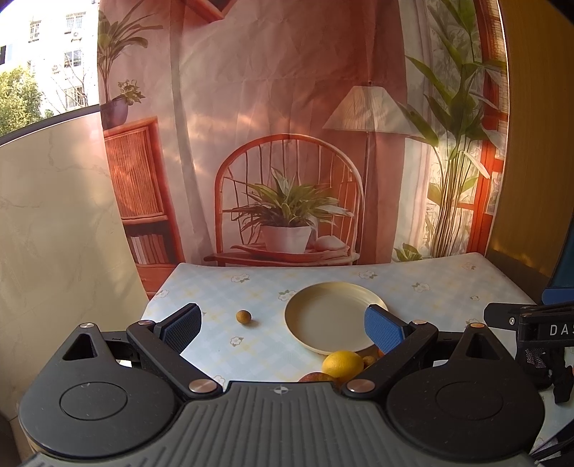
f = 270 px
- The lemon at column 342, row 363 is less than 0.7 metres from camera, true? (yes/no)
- Yes
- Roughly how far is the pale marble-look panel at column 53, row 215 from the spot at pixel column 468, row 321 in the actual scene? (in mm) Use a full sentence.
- From the pale marble-look panel at column 53, row 215 to the spot at pixel column 468, row 321 it is 1235 millimetres.
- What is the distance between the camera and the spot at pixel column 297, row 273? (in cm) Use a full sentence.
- The estimated depth of the spot at pixel column 297, row 273 from the camera is 66.0 centimetres.
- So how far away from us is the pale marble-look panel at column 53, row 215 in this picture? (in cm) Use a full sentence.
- From where the picture was taken, the pale marble-look panel at column 53, row 215 is about 67.1 centimetres away.
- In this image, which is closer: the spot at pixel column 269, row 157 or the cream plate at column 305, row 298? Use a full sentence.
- Measured from the camera, the closer of the spot at pixel column 269, row 157 and the cream plate at column 305, row 298 is the cream plate at column 305, row 298.
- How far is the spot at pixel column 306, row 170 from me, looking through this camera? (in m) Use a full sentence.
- From the viewpoint of this photo, the spot at pixel column 306, row 170 is 0.679 metres away.
